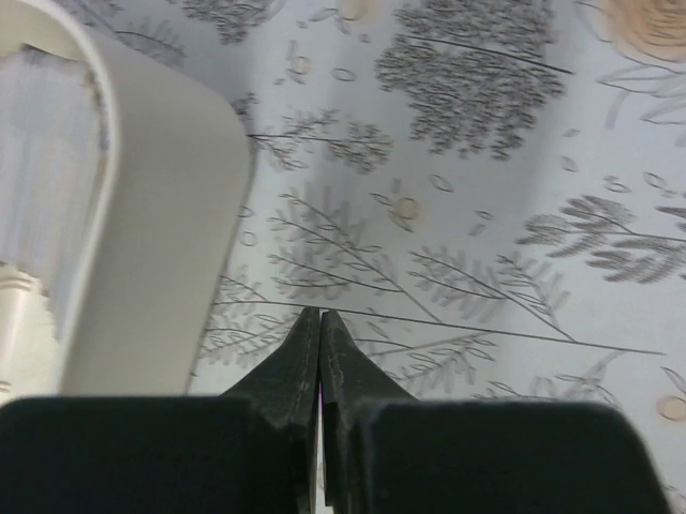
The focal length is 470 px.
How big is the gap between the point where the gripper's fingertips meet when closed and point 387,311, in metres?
0.031

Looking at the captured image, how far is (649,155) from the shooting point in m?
0.145

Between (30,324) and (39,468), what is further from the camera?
(30,324)

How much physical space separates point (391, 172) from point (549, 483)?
0.140 m

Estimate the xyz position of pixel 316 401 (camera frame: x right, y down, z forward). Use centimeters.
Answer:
(-0.5, 2.6, 8.3)

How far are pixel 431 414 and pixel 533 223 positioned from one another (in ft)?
0.445

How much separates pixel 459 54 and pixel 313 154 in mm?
59

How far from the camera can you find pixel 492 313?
0.161 metres

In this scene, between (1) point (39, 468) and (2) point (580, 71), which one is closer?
(1) point (39, 468)

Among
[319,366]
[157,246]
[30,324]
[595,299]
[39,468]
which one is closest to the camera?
[39,468]

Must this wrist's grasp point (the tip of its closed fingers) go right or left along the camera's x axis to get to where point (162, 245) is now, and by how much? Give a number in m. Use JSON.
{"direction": "left", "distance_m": 0.045}

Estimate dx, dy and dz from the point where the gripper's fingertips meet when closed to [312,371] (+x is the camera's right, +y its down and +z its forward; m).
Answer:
(0.001, 0.003, -0.056)

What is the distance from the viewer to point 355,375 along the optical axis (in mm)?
89

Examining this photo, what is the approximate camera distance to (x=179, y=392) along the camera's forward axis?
18.9cm

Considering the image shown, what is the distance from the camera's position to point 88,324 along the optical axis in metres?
0.110

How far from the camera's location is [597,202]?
0.149 m

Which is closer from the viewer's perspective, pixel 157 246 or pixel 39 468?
pixel 39 468

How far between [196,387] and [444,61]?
0.158 metres

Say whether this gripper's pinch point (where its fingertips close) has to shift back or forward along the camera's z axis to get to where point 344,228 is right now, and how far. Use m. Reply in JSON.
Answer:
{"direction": "forward", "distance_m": 0.021}

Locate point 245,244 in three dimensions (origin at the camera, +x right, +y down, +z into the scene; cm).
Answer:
(-3.8, -0.5, 18.0)

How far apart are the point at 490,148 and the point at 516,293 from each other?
49mm

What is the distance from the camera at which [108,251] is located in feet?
0.353

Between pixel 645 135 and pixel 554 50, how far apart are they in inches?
1.49

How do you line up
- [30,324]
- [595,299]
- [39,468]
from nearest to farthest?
[39,468]
[595,299]
[30,324]

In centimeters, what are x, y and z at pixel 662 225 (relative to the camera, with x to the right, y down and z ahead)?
(9.8, -1.0, 14.6)

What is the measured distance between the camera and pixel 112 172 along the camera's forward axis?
0.098 metres

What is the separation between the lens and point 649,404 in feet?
0.502
